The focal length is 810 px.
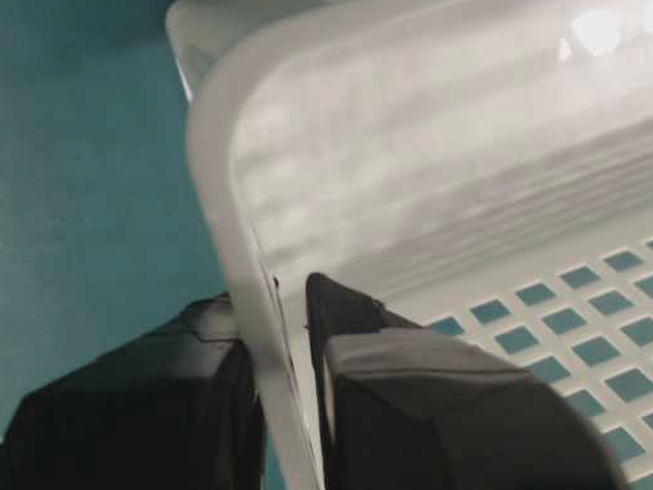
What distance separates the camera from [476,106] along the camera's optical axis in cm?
24.0

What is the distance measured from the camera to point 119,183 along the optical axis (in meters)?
0.221

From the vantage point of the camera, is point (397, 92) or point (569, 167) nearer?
point (397, 92)

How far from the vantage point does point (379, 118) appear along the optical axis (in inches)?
9.08

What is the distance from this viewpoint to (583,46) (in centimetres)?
24.3

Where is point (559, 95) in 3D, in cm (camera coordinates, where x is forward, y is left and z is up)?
(24.8, -7.1, 4.6)

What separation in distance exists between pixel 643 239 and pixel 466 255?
54 mm

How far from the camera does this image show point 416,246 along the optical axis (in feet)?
0.833

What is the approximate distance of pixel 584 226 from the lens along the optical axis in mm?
255

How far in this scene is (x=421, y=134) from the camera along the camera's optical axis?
238mm

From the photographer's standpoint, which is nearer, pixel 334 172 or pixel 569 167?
pixel 334 172

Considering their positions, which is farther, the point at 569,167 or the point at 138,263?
the point at 569,167

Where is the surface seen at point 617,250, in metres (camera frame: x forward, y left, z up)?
(0.248, -0.088, -0.002)

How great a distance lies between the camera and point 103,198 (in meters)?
0.222

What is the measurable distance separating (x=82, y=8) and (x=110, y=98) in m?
0.024

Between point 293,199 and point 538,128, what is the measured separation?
80 mm

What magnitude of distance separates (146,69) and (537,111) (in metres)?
0.117

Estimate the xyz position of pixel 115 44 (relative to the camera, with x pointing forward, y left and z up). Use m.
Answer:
(0.207, 0.054, 0.051)

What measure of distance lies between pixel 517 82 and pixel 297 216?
0.249 feet

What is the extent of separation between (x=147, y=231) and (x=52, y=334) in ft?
0.135

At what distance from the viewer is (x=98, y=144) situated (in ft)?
0.706
